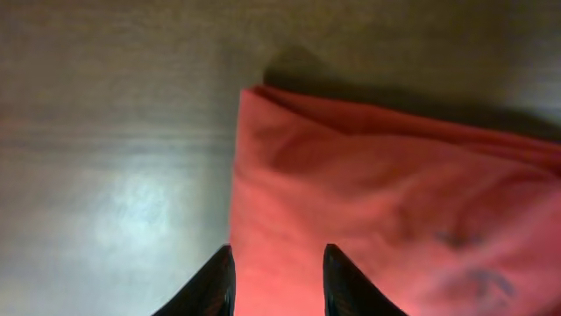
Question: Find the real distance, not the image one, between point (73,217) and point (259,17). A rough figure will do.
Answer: 22 cm

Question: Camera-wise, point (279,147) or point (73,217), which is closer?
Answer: point (279,147)

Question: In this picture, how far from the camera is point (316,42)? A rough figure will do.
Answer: 15 cm

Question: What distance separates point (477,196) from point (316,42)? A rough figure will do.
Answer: 13 cm

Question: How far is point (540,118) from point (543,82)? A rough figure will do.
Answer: 2 cm

